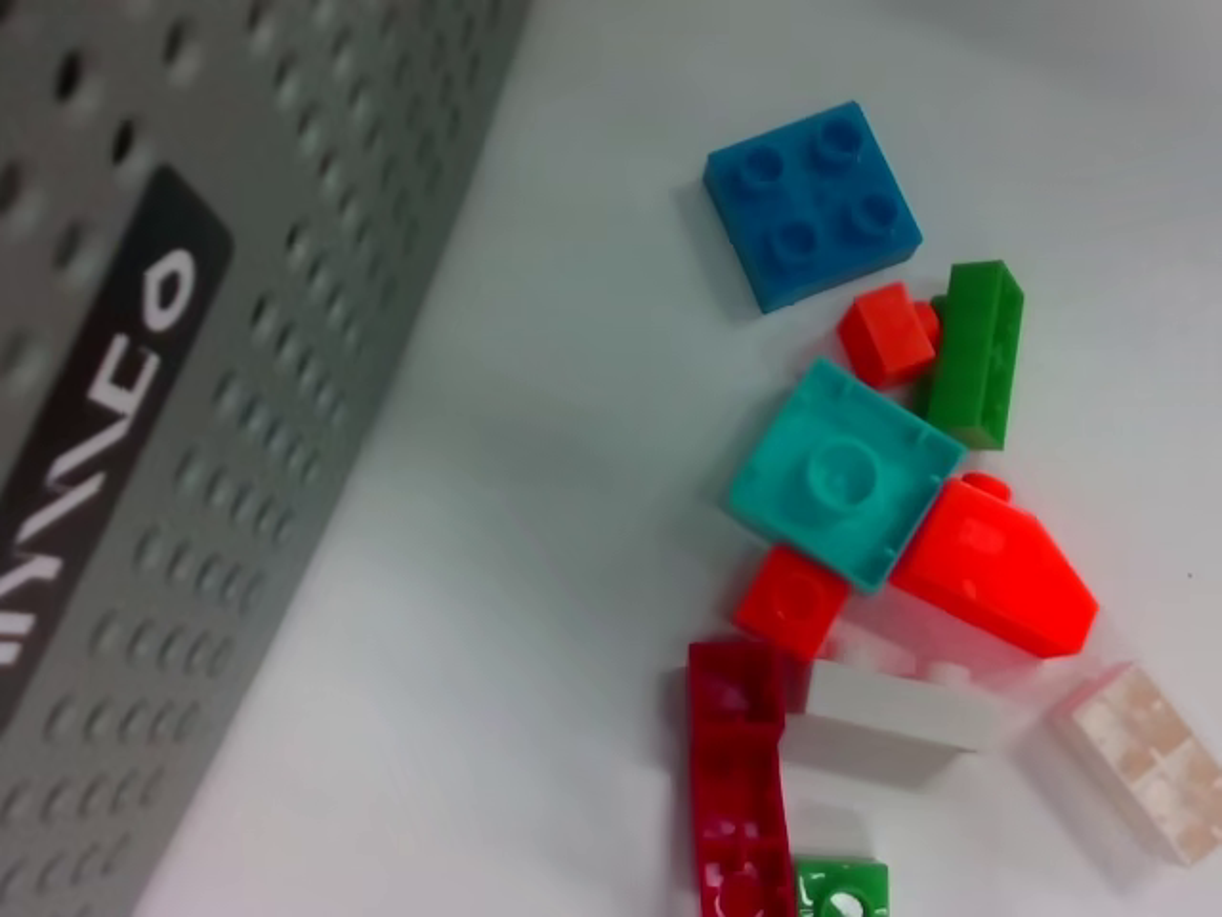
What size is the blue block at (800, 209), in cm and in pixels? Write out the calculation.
Actual size ~ 3.2 cm
Edges: (732, 240), (889, 170)
Size in the image = sqrt((889 - 732)**2 + (240 - 170)**2) = 172 px
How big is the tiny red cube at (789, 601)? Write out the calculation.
Actual size ~ 1.5 cm
Edges: (753, 581), (831, 624)
Size in the image = sqrt((831 - 753)**2 + (624 - 581)**2) = 89 px
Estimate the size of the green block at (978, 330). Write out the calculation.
Actual size ~ 3.2 cm
Edges: (963, 442), (988, 262)
Size in the image = sqrt((988 - 963)**2 + (442 - 262)**2) = 182 px
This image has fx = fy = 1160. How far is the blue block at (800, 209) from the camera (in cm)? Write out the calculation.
Depth = focal length * actual size / size in the image = 1160 * 3.2 / 172 = 21.6 cm
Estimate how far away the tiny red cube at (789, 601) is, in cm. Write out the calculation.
Depth = focal length * actual size / size in the image = 1160 * 1.5 / 89 = 19.6 cm
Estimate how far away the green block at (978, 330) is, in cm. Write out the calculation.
Depth = focal length * actual size / size in the image = 1160 * 3.2 / 182 = 20.4 cm
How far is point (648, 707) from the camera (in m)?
0.205
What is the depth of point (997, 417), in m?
0.209
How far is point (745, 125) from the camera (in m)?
0.228
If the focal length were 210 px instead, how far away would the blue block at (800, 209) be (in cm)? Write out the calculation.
Depth = focal length * actual size / size in the image = 210 * 3.2 / 172 = 3.9 cm
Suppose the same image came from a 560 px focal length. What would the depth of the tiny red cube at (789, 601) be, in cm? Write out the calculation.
Depth = focal length * actual size / size in the image = 560 * 1.5 / 89 = 9.4 cm
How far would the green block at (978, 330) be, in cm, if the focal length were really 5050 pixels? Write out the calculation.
Depth = focal length * actual size / size in the image = 5050 * 3.2 / 182 = 88.8 cm
